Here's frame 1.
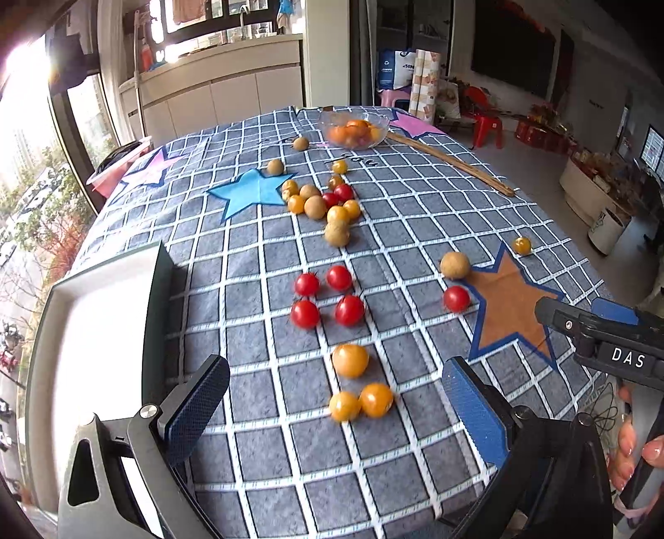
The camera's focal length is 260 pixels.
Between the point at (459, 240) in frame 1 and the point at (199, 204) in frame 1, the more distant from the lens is the point at (199, 204) in frame 1.
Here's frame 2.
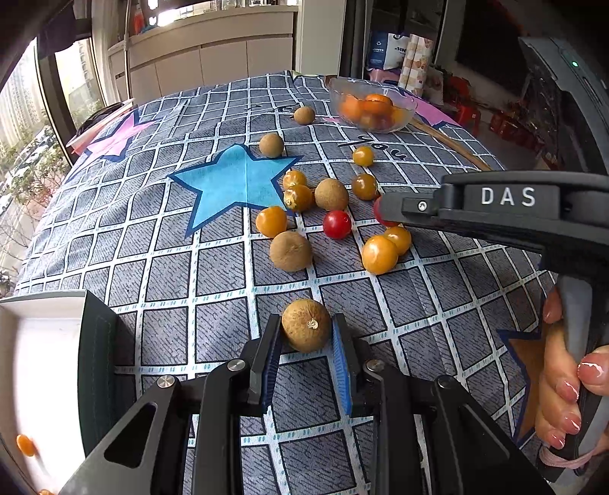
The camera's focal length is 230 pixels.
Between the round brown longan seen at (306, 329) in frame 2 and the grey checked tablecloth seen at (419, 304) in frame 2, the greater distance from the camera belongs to the grey checked tablecloth.
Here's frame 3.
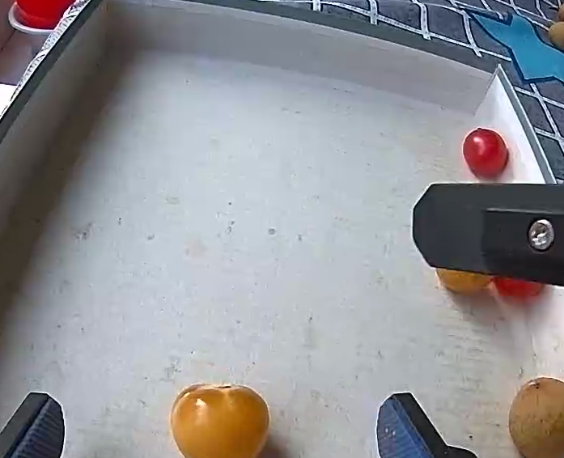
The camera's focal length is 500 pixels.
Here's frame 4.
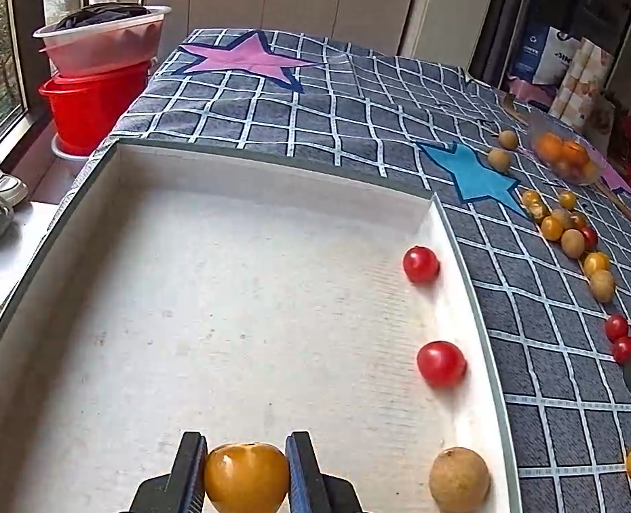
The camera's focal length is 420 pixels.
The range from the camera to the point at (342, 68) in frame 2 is 45.4 inches.
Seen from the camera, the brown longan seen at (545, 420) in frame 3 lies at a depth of 5.0 inches.
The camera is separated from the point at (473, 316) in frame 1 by 7.8 inches.
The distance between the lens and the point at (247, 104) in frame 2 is 12.5 inches.
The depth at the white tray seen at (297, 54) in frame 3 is 9.6 inches.
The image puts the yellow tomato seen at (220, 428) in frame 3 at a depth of 4.3 inches.
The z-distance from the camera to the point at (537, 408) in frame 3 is 5.2 inches.
